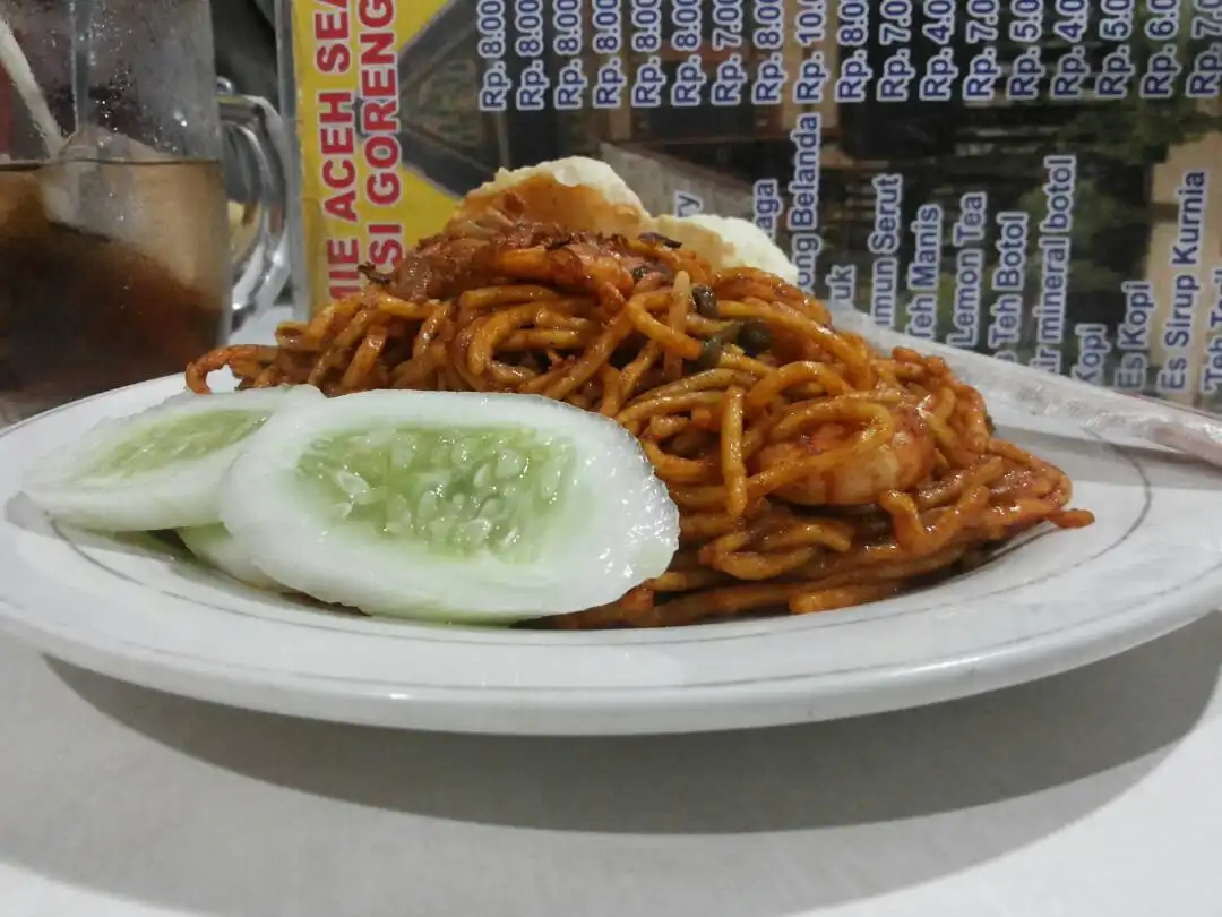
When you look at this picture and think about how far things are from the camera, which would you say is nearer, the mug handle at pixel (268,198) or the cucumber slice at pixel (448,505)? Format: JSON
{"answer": "cucumber slice"}
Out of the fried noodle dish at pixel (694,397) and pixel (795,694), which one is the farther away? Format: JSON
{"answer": "fried noodle dish at pixel (694,397)"}
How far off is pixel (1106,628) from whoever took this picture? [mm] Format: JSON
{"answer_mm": 239}
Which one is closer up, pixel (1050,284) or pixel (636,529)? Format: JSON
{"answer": "pixel (636,529)"}
